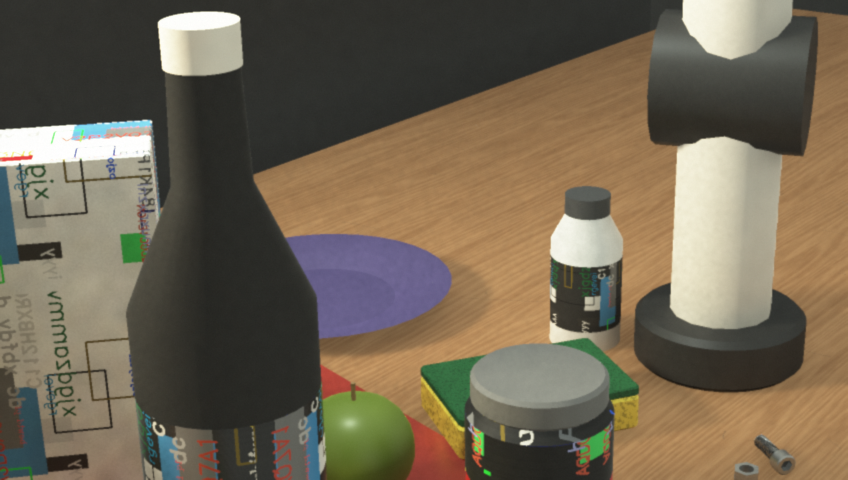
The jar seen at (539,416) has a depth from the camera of 648 mm.
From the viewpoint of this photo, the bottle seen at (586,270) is 917 mm away.
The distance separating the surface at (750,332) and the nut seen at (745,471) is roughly 120 mm.
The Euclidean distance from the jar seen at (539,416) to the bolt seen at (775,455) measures 205 mm.
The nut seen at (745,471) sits 790 mm from the camera.
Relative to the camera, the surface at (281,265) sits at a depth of 546 mm.
